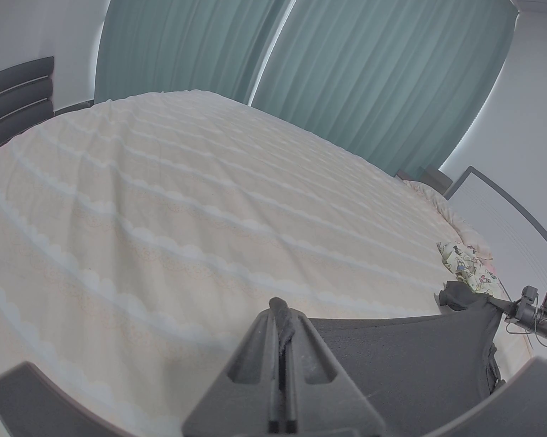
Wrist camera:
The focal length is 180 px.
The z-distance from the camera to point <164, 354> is 0.110 meters.
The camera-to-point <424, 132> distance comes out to 1.214 meters.
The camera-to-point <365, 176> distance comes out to 0.766 meters.
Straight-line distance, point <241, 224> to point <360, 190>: 0.474 meters.
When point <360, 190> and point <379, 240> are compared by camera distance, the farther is point <360, 190>.
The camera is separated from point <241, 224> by 0.250 meters.
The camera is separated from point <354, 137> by 1.332 meters.
